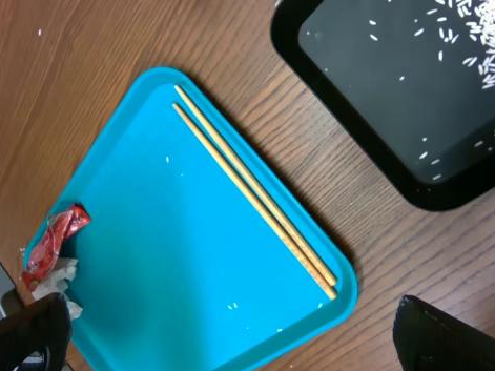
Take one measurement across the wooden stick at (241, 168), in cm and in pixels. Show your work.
True size ~ 24.3 cm
Edges: (175, 86), (335, 284)
Size in pixels = sqrt((335 - 175)**2 + (284 - 86)**2) = 255 px
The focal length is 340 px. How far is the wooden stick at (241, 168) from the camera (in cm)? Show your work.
Distance = focal length * true size / size in pixels = 340 * 24.3 / 255 = 32.4 cm
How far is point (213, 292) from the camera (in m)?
0.38
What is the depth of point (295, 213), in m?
0.31
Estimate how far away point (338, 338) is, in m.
0.33
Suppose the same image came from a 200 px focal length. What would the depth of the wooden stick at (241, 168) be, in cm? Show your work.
Distance = focal length * true size / size in pixels = 200 * 24.3 / 255 = 19.1 cm
